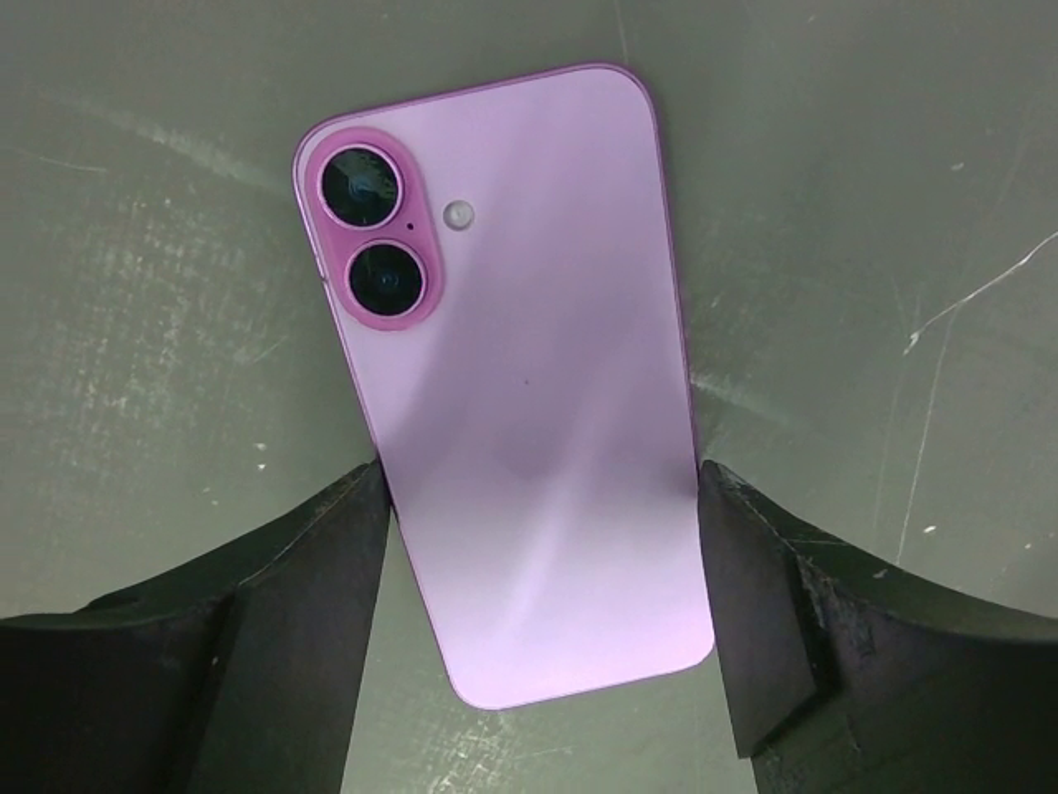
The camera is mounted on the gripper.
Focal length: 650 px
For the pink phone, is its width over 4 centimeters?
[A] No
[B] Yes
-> [B]
